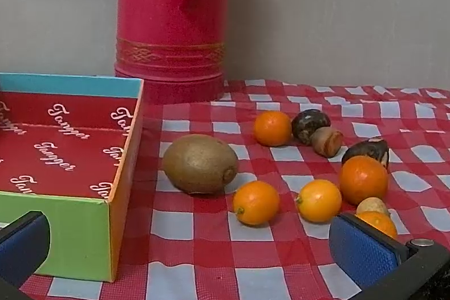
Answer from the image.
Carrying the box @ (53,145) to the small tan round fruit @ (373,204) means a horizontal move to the right in the frame.
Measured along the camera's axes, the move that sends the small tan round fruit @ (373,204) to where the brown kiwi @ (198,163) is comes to 0.129 meters to the left, 0.029 meters up and 0.040 meters forward.
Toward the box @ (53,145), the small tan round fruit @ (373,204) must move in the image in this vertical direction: up.
